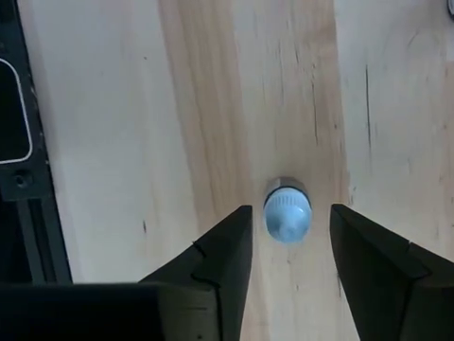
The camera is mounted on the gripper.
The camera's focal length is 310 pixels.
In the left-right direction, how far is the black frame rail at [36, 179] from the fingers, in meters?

0.118 m left

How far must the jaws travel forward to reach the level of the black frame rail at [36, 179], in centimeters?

around 3.5 cm

